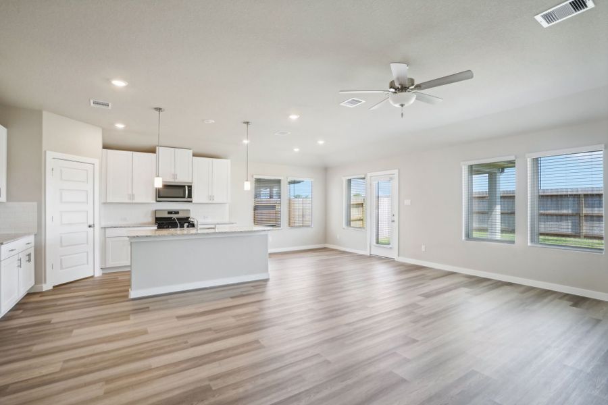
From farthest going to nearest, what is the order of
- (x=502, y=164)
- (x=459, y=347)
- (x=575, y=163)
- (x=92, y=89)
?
(x=502, y=164) → (x=575, y=163) → (x=92, y=89) → (x=459, y=347)

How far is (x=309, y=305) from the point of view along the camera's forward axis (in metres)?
3.95

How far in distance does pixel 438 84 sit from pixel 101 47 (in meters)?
3.15

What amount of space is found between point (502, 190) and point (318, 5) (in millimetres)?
4857

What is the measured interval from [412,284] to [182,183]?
519 cm

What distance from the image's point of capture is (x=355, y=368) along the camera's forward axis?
7.99ft

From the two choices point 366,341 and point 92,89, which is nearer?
point 366,341

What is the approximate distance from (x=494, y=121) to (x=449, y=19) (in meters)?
3.18

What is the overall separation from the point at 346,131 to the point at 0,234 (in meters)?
5.53

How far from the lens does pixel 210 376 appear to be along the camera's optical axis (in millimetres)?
2320

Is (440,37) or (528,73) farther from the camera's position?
(528,73)

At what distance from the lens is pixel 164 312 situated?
12.1ft

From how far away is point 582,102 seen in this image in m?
3.90

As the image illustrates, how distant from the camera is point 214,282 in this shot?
482 centimetres

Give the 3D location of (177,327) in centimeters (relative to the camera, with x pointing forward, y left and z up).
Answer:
(324, 138, -137)

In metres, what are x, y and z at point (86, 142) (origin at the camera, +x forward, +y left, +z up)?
(5.25, 3.85, 1.06)

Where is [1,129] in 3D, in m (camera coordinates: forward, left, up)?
(4.11, 4.18, 1.00)

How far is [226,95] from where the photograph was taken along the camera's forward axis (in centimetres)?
390

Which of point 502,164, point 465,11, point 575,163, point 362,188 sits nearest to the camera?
point 465,11

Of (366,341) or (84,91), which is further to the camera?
(84,91)

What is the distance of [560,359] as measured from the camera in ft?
8.48

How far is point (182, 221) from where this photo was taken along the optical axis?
6.73 metres

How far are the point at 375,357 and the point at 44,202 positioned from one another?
203 inches
